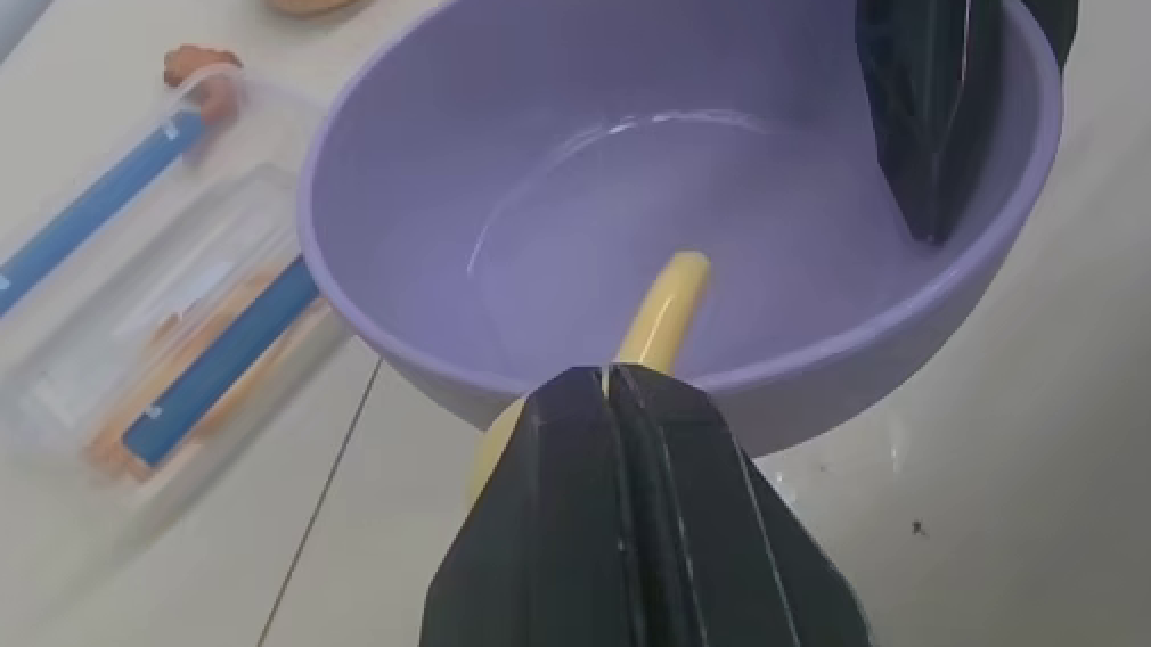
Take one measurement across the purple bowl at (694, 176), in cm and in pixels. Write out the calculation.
True span ≈ 12.8 cm
Opposite edges: (318, 136), (1030, 212)
Span in pixels = √((1030 - 318)² + (212 - 136)²) = 716 px
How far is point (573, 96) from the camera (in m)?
0.22
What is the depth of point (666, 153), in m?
0.22
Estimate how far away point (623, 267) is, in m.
0.20
